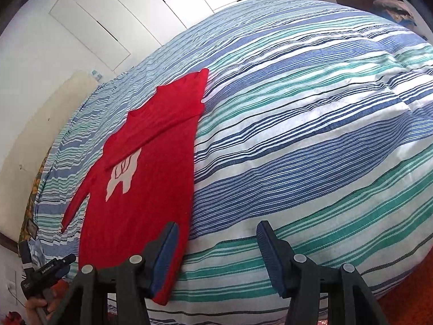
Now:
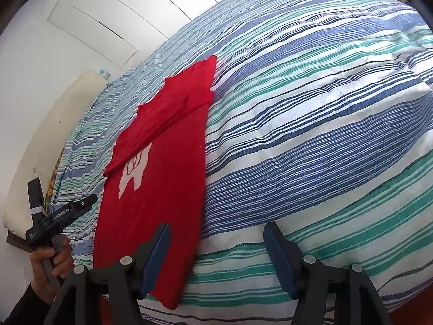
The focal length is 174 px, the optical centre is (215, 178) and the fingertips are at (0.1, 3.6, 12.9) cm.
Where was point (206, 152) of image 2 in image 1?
[195, 160]
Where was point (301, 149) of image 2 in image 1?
[281, 160]
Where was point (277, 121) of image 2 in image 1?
[262, 136]
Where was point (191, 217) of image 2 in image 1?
[179, 220]
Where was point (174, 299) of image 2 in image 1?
[165, 296]
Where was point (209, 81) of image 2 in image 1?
[200, 93]
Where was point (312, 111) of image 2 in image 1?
[293, 128]
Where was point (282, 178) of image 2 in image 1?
[262, 185]
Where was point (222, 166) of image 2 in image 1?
[209, 174]
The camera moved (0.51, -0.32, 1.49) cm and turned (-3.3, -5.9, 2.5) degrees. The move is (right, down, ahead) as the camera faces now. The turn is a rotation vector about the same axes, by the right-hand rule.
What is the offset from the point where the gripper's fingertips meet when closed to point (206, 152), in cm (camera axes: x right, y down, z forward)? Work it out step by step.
Same point in image 1: (195, 160)
Lens distortion: small
With the camera's turn undone = (195, 160) rotated by (3.3, 5.9, -2.5) degrees = (212, 150)
Parallax in x = 212 - 206 = 6 px, too small to triangulate
Depth by eye ≈ 17.7 cm
Right of the camera ≈ -0.9 cm
Down from the camera ≈ -2.8 cm
From the fingertips = (right, down, depth) - fingertips = (-0.9, -2.8, 17.7) - (0.1, 3.6, 12.9) = (-1.0, -6.4, 4.8) cm
Between the fingers? no
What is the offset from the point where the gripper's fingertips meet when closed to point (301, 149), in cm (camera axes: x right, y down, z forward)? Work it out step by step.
Same point in image 1: (281, 160)
Lens distortion: too large to triangulate
Depth by eye ≈ 11.2 cm
Right of the camera ≈ 6.2 cm
Down from the camera ≈ -2.1 cm
From the fingertips = (right, down, depth) - fingertips = (6.2, -2.1, 11.2) - (0.1, 3.6, 12.9) = (6.1, -5.7, -1.7) cm
Between the fingers? no
